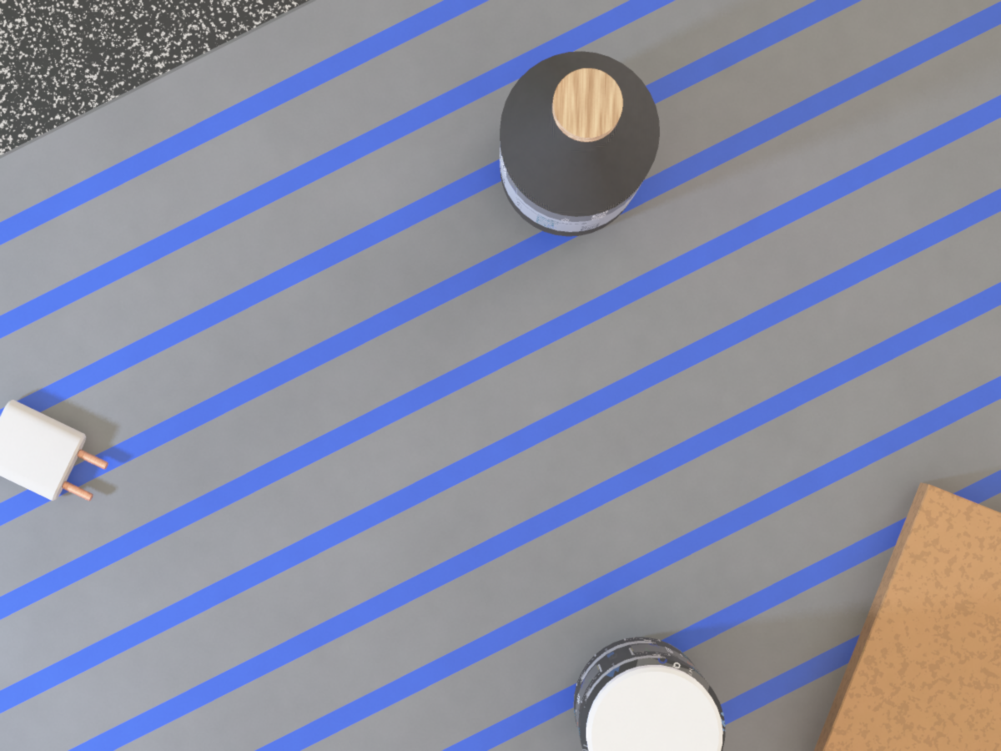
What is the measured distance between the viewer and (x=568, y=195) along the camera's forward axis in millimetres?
1233

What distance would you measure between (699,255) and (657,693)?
0.27 metres

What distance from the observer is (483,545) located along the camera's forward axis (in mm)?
1430

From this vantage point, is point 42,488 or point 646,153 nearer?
point 646,153

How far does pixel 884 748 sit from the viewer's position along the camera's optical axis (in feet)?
4.59

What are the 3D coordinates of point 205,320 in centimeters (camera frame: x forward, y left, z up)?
(143.1, 16.1, 3.0)

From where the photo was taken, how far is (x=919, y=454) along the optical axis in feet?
4.69

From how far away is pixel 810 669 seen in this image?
142.9cm

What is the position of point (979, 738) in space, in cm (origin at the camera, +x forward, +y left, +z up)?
(139.9, -25.5, -19.3)

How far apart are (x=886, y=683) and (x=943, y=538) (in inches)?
3.27

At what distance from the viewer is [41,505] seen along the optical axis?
1.43m

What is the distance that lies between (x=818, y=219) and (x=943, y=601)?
0.712 feet

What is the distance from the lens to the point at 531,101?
1.22 metres

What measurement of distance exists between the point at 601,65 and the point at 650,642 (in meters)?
0.33

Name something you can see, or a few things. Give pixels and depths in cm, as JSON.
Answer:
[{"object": "bottle", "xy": [576, 142], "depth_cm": 116.0}]

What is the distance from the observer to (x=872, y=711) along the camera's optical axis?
1.40 meters

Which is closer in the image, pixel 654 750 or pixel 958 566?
pixel 654 750
